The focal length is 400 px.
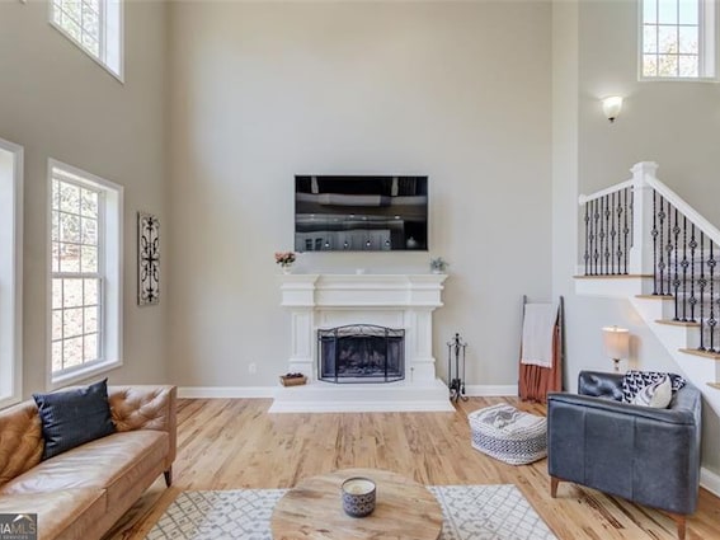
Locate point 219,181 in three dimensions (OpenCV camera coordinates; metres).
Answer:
(-1.76, -1.11, 5.05)

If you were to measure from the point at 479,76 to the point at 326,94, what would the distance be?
1.94 meters

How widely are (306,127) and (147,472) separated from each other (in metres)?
4.01

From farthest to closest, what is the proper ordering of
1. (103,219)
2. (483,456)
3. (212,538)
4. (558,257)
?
(558,257), (103,219), (483,456), (212,538)

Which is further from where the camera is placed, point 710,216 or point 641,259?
point 710,216

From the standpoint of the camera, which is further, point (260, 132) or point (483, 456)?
point (260, 132)

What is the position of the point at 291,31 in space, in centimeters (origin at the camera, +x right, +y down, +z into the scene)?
(-86, -299, 504)

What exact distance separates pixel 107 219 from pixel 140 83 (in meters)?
1.62

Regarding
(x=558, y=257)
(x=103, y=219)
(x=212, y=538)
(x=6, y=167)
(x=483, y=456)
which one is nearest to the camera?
(x=212, y=538)

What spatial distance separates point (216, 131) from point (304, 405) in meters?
3.51

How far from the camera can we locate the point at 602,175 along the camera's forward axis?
177 inches

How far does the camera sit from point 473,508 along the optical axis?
8.50ft

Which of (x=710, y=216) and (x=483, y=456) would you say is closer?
(x=483, y=456)

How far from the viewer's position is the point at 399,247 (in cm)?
491

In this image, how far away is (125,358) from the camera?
421cm

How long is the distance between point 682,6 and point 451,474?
19.1 ft

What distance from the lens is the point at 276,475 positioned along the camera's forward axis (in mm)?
3062

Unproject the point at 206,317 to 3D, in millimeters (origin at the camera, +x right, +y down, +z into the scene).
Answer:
(-1917, 588, 5035)

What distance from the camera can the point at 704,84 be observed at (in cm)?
457

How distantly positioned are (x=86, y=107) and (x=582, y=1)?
5.25m

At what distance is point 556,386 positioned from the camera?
466cm

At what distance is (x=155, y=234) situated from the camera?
475 centimetres

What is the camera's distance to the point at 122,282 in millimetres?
4166
